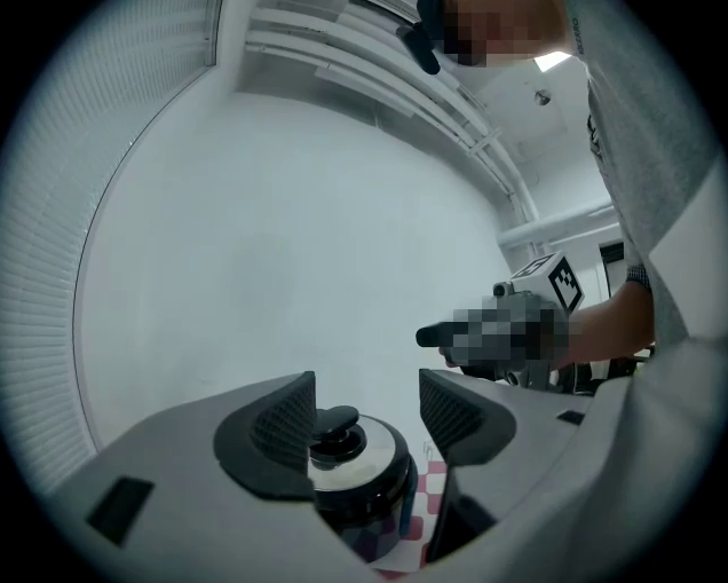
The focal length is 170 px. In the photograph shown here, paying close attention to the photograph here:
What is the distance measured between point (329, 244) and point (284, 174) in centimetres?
40.9

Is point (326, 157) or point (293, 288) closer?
point (293, 288)

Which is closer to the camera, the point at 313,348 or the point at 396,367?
the point at 313,348

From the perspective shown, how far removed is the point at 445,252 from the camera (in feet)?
3.621

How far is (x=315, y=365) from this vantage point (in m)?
0.629

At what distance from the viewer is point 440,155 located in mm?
1388

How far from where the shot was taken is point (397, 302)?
84.9cm

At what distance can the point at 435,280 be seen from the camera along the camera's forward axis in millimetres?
1009

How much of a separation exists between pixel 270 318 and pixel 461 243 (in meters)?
1.380

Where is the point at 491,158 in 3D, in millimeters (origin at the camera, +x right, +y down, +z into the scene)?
(1346, -1400, 1284)

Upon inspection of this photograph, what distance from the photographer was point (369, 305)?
2.535 feet

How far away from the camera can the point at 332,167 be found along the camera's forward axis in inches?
31.26

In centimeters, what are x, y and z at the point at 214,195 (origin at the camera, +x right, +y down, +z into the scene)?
(-61.7, -39.4, 52.2)

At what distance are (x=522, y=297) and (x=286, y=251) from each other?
70.9cm

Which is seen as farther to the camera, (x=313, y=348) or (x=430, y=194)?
(x=430, y=194)

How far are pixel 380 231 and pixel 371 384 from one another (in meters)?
0.744

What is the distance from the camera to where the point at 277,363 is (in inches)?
22.45

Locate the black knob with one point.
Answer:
[333, 432]
